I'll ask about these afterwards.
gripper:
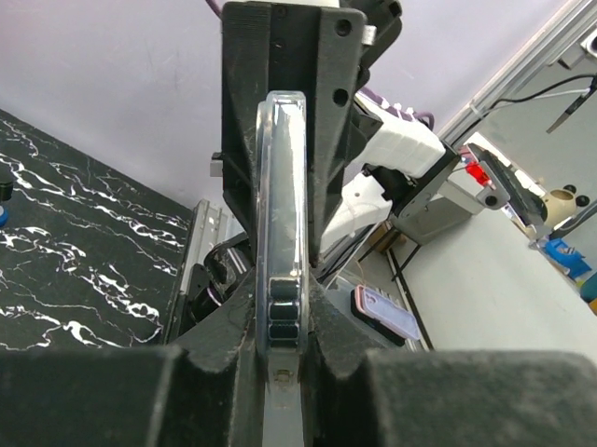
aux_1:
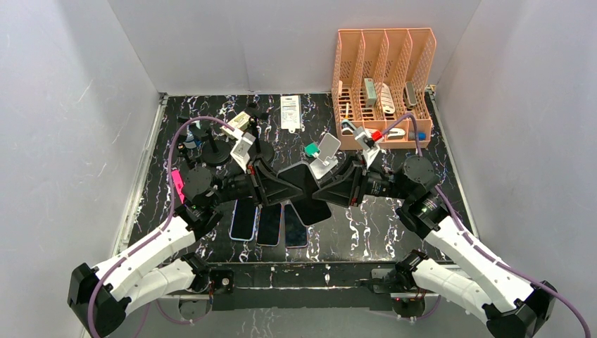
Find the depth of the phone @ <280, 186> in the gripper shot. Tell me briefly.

It's about 3.7 inches away.

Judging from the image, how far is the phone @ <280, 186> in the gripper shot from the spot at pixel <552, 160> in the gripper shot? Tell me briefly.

125.0 inches

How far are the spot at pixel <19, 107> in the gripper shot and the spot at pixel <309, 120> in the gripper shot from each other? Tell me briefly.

Roughly 26.3 inches in a straight line.

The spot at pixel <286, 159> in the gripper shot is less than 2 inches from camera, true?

no

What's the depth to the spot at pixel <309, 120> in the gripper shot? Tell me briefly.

The depth is 7.5 inches.

